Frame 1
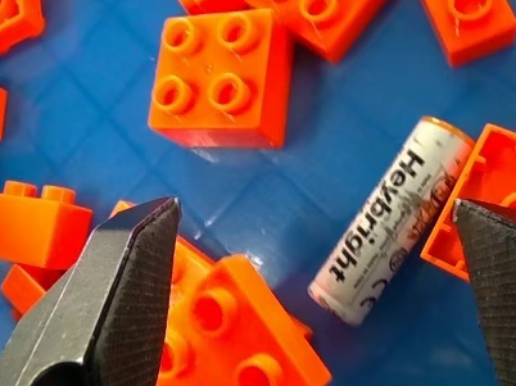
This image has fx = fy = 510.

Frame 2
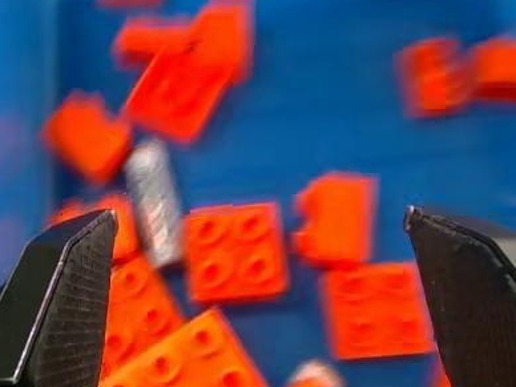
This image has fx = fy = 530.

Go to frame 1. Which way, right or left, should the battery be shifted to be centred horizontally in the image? left
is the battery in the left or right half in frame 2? left
